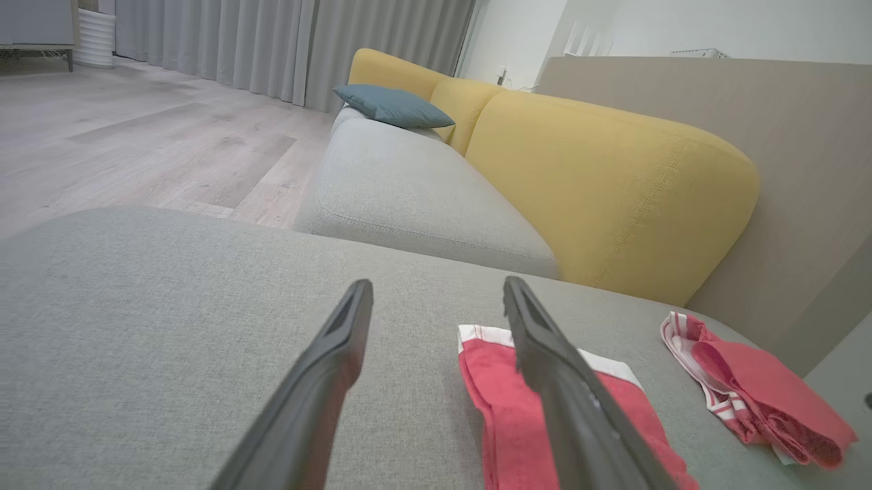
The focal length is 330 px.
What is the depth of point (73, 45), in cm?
200.6
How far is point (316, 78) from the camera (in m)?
3.29
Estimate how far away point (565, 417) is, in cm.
6.5
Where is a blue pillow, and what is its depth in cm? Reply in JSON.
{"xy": [392, 106], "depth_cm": 158.8}
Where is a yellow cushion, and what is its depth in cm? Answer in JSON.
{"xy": [634, 189], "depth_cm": 65.9}
